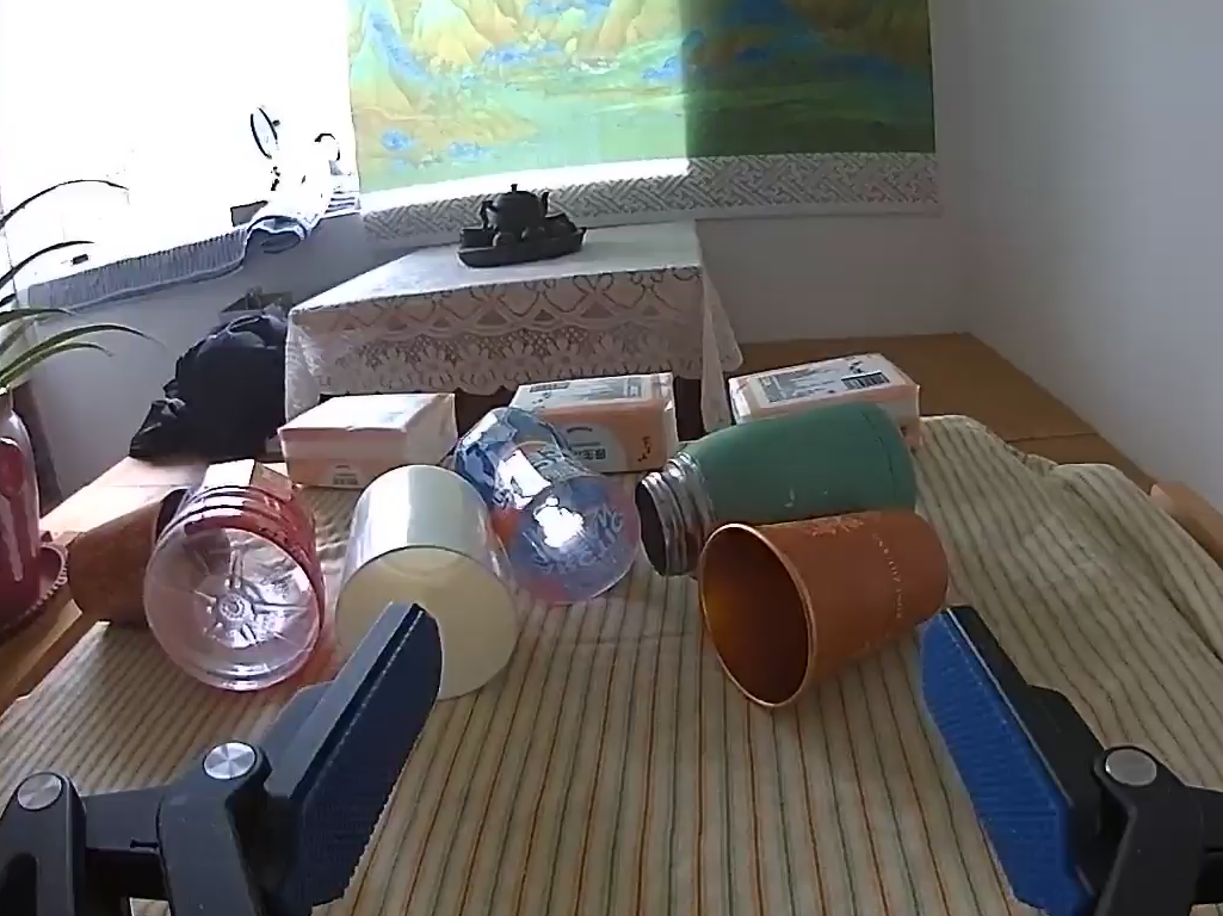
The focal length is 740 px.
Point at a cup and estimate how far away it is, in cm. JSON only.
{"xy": [876, 580], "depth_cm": 26.2}
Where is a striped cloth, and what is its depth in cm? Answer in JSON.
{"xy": [630, 898], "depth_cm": 18.9}
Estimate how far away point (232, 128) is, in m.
2.21
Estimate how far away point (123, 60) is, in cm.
206.0
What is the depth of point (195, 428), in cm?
135.3
